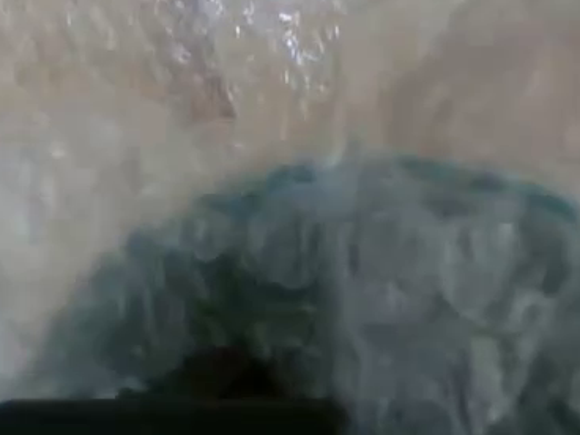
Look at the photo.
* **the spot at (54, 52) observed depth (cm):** 15
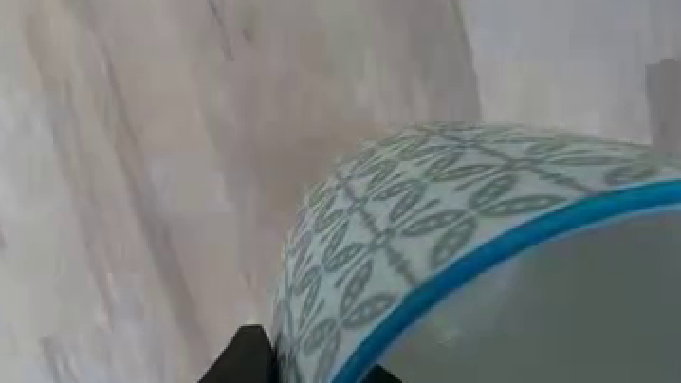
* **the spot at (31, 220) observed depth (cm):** 21
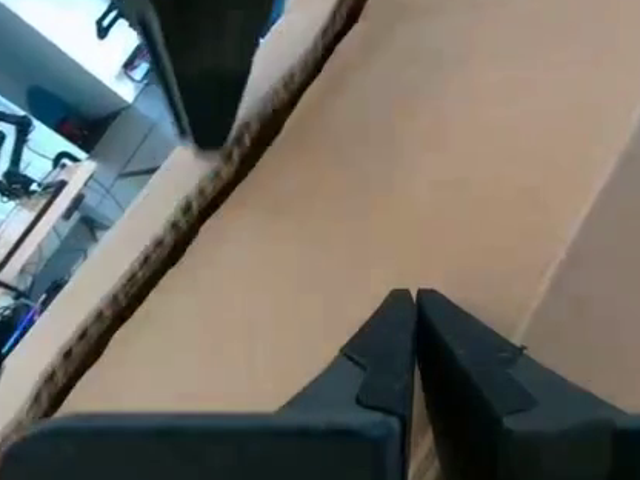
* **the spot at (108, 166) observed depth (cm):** 368
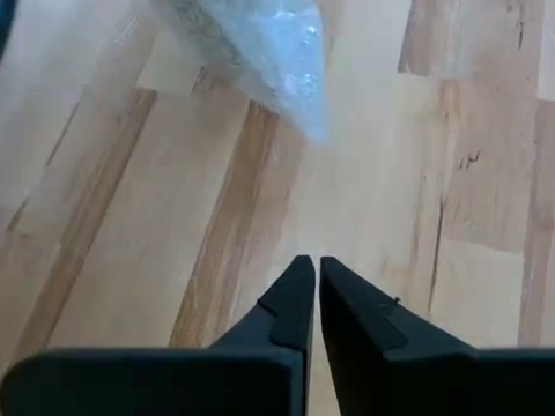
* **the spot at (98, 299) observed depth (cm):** 22
